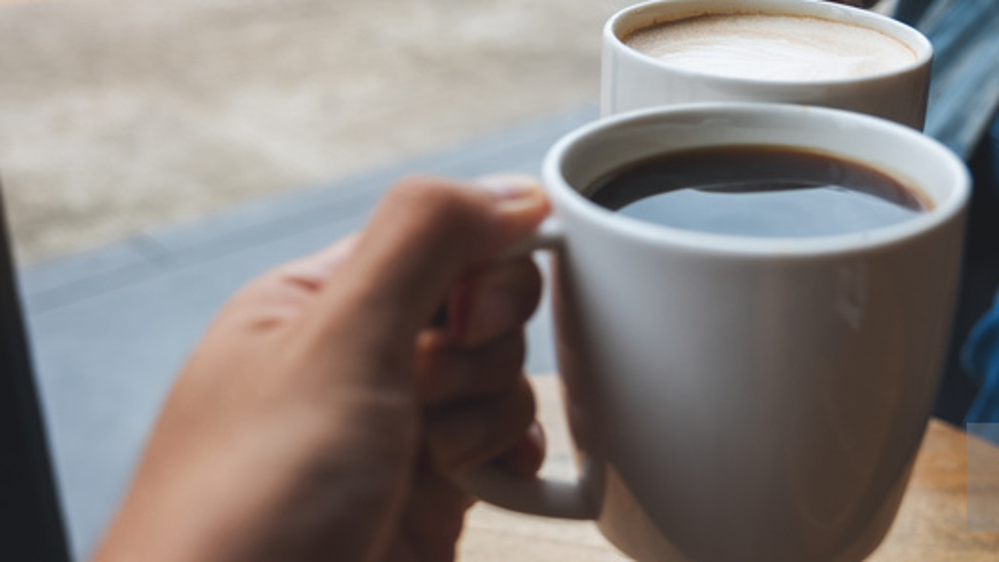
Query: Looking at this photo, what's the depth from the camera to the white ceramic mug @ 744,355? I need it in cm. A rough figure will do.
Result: 37 cm
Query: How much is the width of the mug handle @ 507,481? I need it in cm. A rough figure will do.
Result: 3 cm
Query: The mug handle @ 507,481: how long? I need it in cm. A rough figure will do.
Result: 7 cm
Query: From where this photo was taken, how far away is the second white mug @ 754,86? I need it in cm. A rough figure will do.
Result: 44 cm
